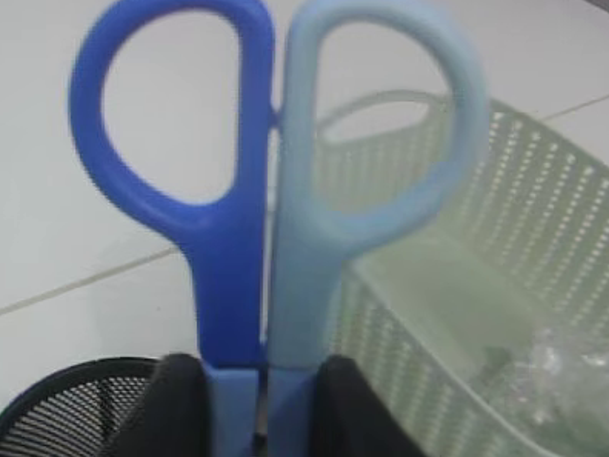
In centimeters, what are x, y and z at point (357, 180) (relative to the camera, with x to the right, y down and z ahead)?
(2.9, -2.6, 42.0)

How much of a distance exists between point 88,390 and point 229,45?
430 millimetres

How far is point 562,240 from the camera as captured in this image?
41.7 cm

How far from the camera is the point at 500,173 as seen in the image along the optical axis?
1.430 ft

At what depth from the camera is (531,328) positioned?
0.42 metres

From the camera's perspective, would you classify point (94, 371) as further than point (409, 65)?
No

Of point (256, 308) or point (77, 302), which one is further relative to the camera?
point (77, 302)

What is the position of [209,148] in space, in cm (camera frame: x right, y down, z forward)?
(-6.5, -5.5, 51.4)

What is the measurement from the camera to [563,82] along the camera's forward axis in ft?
2.11

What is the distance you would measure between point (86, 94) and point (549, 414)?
0.32 m

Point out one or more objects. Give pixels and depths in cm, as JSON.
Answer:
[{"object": "blue-handled scissors", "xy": [231, 270], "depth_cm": 10.2}]

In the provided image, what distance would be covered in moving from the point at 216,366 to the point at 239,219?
2.4 cm

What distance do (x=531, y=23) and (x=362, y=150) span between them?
38.8cm

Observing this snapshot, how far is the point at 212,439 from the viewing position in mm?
112

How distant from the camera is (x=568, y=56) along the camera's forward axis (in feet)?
2.23

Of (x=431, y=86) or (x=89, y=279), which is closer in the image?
(x=89, y=279)

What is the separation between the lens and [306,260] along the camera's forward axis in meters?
0.10

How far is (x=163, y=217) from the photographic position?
0.10 m
